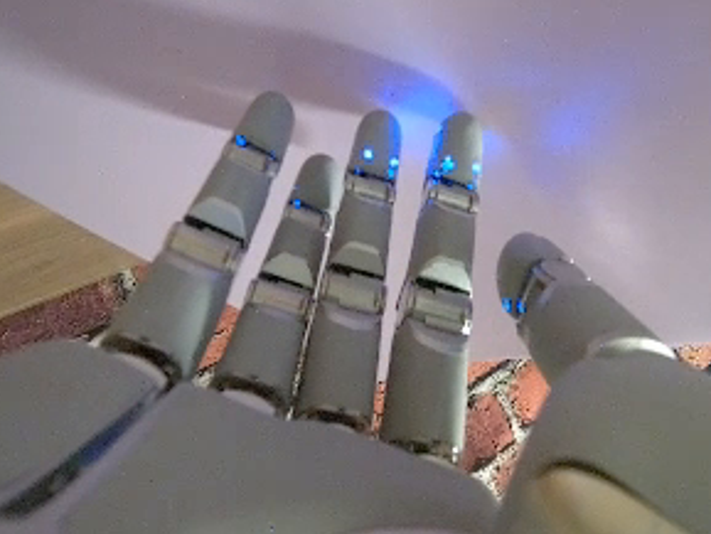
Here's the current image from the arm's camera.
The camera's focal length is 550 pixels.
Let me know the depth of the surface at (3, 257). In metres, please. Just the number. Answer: 0.377
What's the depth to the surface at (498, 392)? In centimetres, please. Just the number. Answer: 57.4
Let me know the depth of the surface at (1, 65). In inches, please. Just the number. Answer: 8.1
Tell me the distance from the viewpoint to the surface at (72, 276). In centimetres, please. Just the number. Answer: 46.6
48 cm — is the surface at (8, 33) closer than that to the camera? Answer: Yes
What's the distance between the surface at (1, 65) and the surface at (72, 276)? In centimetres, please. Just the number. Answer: 29.0
